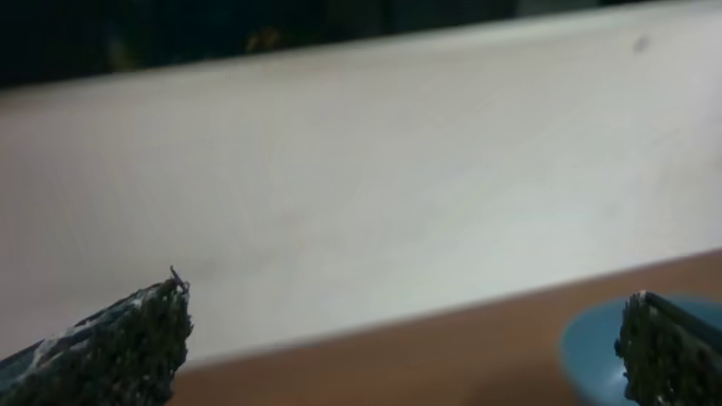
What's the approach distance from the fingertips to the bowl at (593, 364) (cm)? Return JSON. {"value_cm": 20.0}
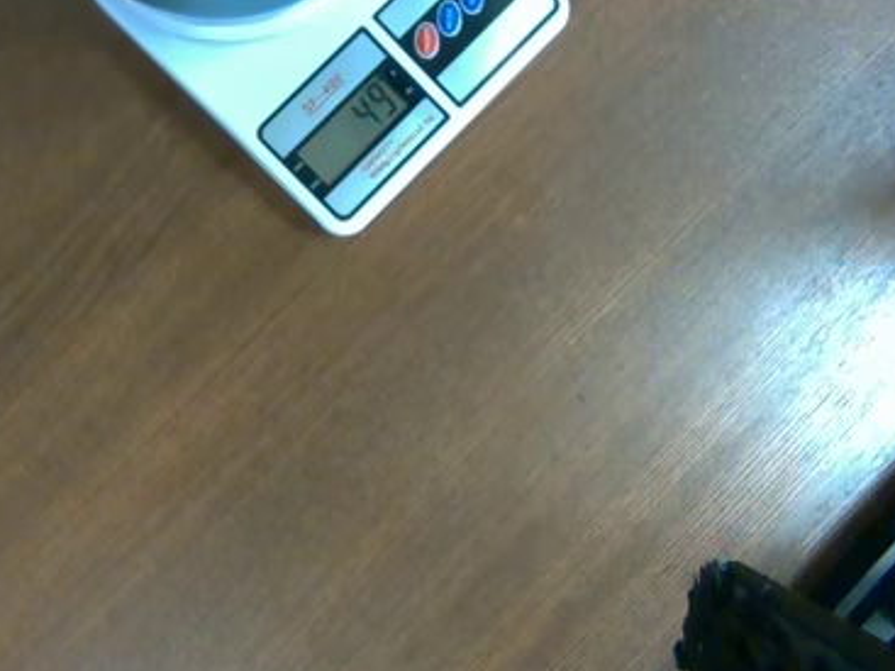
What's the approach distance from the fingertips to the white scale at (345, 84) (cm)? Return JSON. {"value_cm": 28.7}
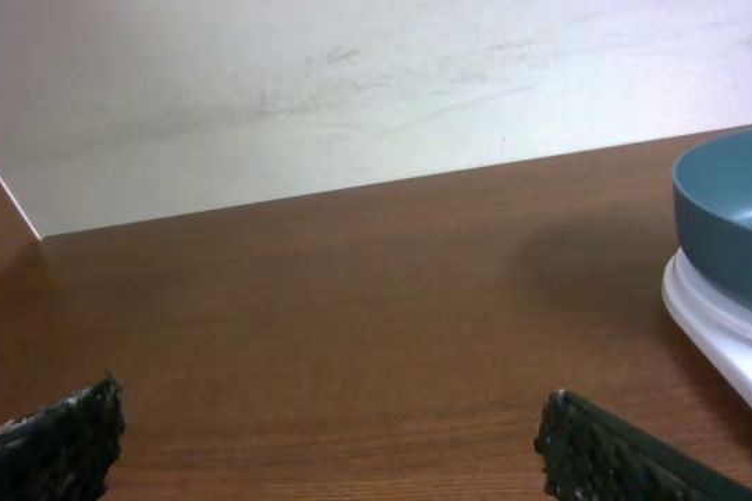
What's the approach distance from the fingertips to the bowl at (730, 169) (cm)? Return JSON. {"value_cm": 23.6}
